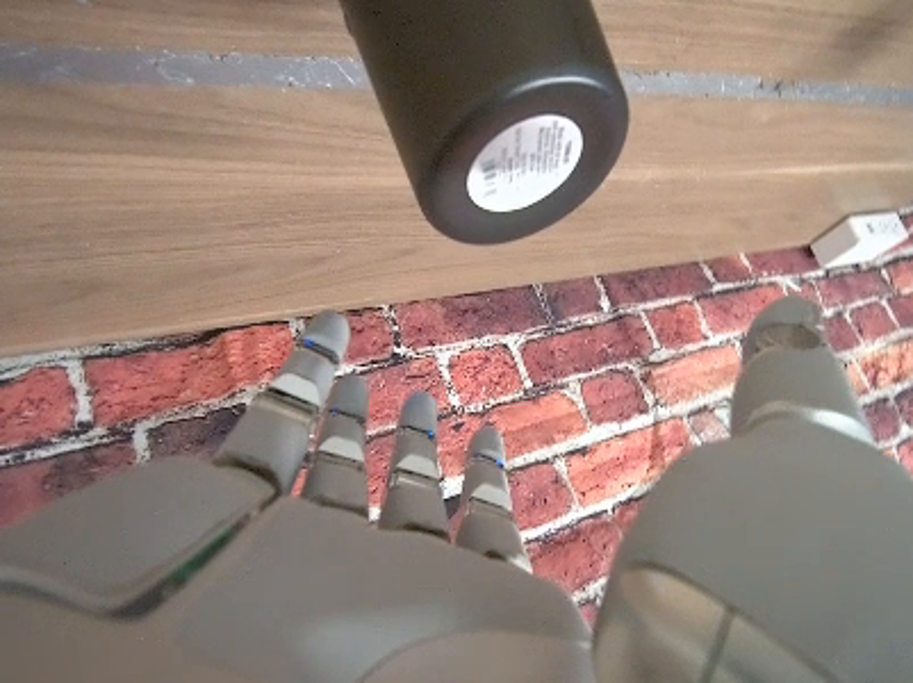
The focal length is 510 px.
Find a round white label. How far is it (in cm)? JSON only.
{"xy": [529, 149], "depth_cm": 15.5}
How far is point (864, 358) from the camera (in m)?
0.824
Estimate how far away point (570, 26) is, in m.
0.139
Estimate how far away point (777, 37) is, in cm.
39.4
